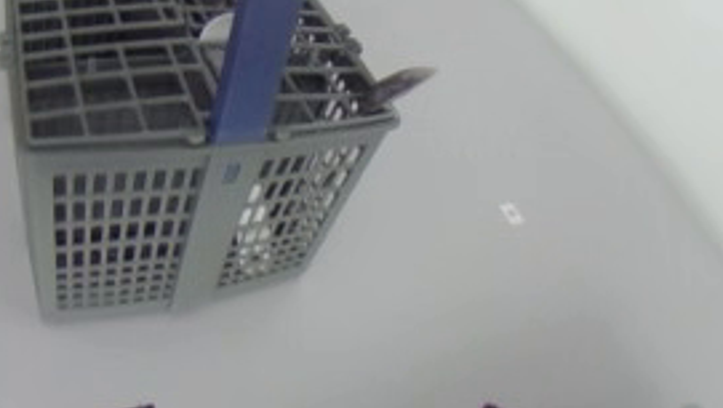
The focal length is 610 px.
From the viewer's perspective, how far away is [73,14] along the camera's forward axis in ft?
0.715

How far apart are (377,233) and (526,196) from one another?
0.152 m

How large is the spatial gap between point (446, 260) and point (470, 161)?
10.9cm

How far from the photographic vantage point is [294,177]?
9.68 inches

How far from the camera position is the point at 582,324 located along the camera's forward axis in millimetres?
394

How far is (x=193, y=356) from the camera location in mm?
275

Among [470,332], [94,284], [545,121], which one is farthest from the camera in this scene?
[545,121]

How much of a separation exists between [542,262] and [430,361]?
0.138 m

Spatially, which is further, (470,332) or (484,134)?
(484,134)

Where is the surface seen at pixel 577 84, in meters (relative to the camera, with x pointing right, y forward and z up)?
(0.244, 0.649, 0.139)

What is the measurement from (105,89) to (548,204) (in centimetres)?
36.2

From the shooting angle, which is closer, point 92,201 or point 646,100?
point 92,201

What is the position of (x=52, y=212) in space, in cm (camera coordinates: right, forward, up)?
(-10.9, 19.6, -0.1)

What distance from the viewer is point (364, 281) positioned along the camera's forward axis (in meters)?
0.345

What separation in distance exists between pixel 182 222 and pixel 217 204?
1.8 centimetres

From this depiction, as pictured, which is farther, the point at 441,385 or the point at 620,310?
the point at 620,310

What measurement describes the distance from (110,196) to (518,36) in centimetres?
57.4

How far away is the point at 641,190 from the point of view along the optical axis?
55.1cm

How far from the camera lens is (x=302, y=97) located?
23.1cm

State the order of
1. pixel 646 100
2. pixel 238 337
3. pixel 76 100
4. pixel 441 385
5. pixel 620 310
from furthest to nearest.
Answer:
pixel 646 100
pixel 620 310
pixel 441 385
pixel 238 337
pixel 76 100

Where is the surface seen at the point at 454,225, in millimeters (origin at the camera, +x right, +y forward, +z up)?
(63, 406, -14)

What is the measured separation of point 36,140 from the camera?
6.73 inches

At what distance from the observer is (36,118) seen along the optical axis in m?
0.178
